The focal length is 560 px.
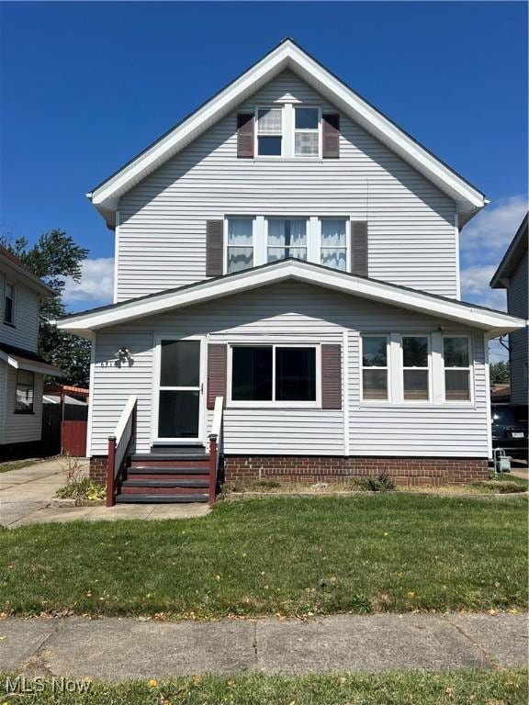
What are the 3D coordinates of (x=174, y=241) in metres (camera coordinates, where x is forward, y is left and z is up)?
(13.27, 2.13, 2.63)

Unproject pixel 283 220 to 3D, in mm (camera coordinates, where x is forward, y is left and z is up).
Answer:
(13594, -458, 3205)

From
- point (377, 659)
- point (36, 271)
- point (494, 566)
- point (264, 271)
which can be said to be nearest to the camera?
point (377, 659)

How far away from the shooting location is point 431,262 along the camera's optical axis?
520 inches

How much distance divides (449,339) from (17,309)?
15668mm

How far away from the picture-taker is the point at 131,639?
4.25 meters

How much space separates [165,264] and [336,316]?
4.44 metres

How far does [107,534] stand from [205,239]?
26.3 feet

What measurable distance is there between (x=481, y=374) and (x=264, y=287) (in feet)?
15.4

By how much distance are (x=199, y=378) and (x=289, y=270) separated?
9.25ft

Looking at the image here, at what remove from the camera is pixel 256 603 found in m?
4.82

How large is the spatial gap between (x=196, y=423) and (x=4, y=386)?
378 inches

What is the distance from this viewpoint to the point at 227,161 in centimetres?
1358

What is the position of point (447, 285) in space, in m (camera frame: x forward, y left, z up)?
(13.08, -4.29, 1.56)

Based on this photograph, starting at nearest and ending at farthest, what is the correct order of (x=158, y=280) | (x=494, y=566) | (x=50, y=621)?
(x=50, y=621) → (x=494, y=566) → (x=158, y=280)

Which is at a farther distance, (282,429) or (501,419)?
(501,419)

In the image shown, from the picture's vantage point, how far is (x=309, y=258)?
43.7 feet

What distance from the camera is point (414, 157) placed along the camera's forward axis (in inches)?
516

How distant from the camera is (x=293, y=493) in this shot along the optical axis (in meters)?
9.62

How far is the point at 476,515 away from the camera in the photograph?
797 cm

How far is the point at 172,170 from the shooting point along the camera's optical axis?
1346 centimetres

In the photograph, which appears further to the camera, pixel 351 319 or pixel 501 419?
pixel 501 419

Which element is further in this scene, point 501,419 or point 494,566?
point 501,419
